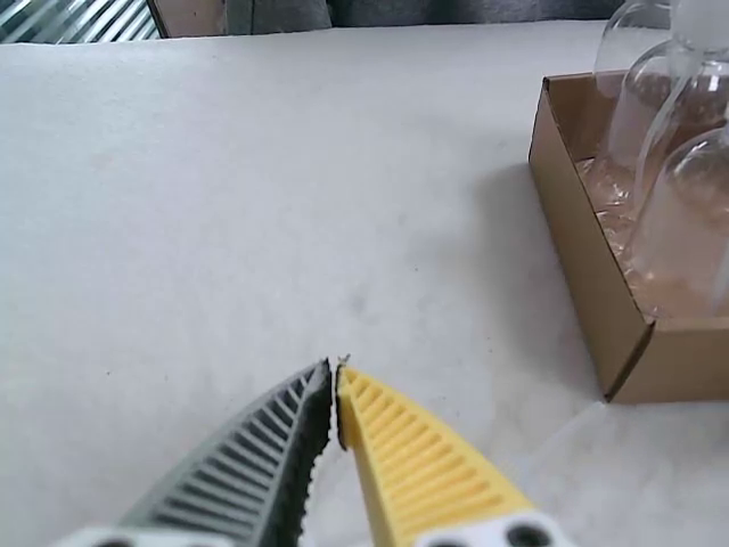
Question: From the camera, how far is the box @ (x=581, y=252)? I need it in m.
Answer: 0.271

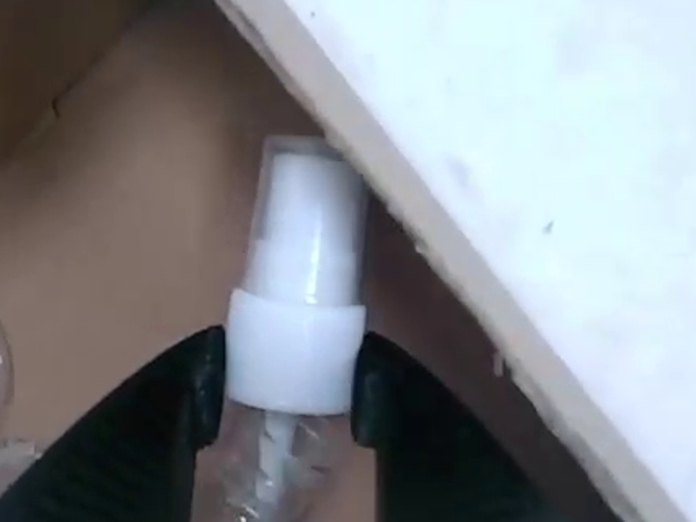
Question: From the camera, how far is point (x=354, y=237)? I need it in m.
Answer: 0.136

